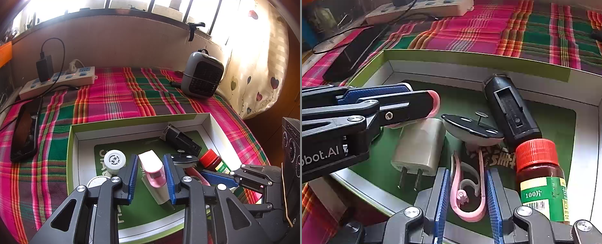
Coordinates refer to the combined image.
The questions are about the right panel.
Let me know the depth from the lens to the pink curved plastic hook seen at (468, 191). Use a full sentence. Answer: As far as I can tell, the pink curved plastic hook seen at (468, 191) is 12.4 centimeters from the camera.
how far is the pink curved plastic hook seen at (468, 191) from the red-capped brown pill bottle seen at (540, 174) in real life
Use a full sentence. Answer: A straight line from the red-capped brown pill bottle seen at (540, 174) to the pink curved plastic hook seen at (468, 191) would be 4.9 centimeters long.
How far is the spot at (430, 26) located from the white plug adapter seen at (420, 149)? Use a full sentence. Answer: distance from the spot at (430, 26) to the white plug adapter seen at (420, 149) is roughly 25.7 centimeters
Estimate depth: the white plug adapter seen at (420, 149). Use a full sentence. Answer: The white plug adapter seen at (420, 149) has a depth from the camera of 13.8 centimeters.
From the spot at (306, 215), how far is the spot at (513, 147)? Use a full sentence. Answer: The actual distance between the spot at (306, 215) and the spot at (513, 147) is close to 20.3 centimeters.
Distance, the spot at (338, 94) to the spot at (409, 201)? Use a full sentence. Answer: The spot at (409, 201) lies at a distance from the spot at (338, 94) of about 9.5 centimeters.
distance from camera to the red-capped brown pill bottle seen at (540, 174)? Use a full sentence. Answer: The z-distance from the camera to the red-capped brown pill bottle seen at (540, 174) is 9.8 centimeters.
